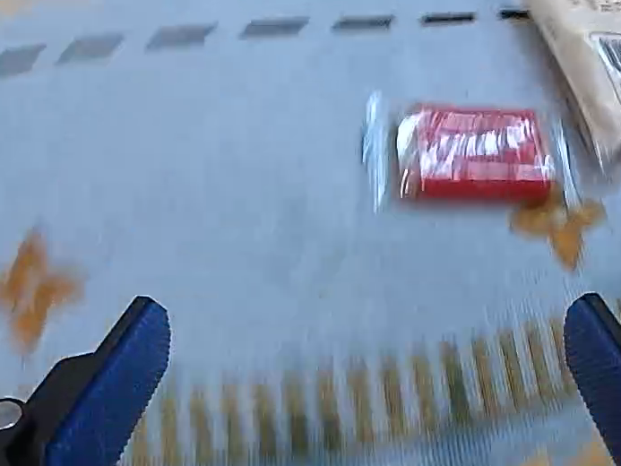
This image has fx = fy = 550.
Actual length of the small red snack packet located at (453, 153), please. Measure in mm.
60 millimetres
